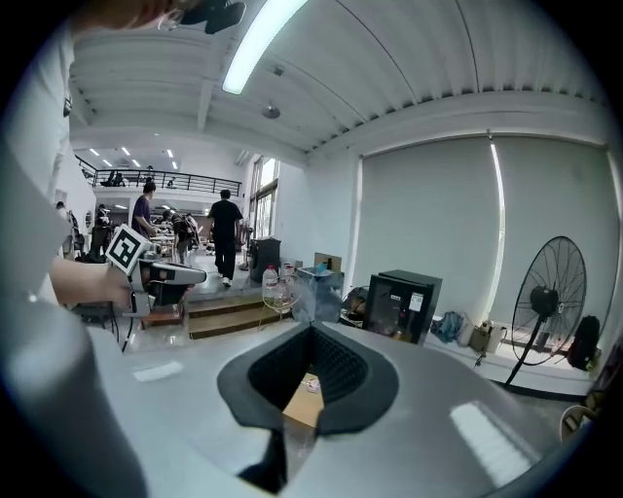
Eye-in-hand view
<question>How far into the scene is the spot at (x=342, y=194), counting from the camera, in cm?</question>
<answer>213.8cm.</answer>
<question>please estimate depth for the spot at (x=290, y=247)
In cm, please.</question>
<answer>It's roughly 320.2cm from the lens.</answer>
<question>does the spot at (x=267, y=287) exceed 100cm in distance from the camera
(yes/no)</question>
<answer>yes</answer>
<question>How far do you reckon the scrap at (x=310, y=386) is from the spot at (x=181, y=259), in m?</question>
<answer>Close to 3.928m.</answer>
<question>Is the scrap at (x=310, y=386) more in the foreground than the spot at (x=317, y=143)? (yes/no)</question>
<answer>yes</answer>
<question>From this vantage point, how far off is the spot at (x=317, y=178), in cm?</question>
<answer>The camera is 253.7cm from the spot at (x=317, y=178).</answer>
